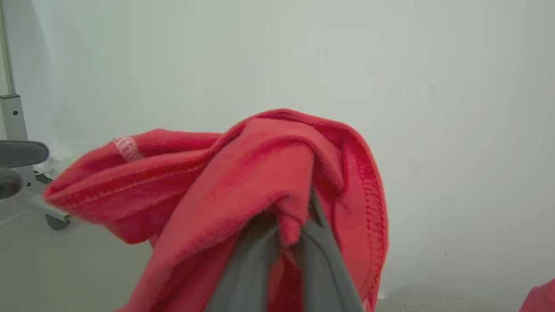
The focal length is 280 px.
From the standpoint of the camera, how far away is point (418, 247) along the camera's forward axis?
60.4cm

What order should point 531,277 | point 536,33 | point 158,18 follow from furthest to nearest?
point 158,18 → point 531,277 → point 536,33

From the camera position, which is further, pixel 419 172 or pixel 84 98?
pixel 84 98

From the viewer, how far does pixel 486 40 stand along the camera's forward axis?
18.05 inches

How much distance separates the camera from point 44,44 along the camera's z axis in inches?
33.07

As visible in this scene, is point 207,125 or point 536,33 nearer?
point 536,33

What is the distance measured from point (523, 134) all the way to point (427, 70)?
20.6 cm

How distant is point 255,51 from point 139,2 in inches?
13.48

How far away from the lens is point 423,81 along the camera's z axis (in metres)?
0.514

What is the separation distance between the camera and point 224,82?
680 mm

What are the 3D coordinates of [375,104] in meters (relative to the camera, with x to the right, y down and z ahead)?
(0.197, -0.104, 0.559)

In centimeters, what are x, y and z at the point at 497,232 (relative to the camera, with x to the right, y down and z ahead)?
(44.5, 15.5, 52.9)

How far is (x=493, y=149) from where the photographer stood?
0.495m

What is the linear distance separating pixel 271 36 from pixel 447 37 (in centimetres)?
34.2

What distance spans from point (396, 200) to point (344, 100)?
24.4 centimetres

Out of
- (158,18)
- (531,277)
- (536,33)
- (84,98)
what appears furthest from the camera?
(84,98)

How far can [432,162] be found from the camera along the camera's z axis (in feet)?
1.786

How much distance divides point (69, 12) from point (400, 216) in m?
1.042

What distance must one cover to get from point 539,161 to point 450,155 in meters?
0.148

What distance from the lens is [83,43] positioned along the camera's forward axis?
824 mm

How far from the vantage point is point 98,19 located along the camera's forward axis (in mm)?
778

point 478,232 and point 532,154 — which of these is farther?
point 478,232

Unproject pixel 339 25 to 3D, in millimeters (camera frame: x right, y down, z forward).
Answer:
(121, -255, 547)
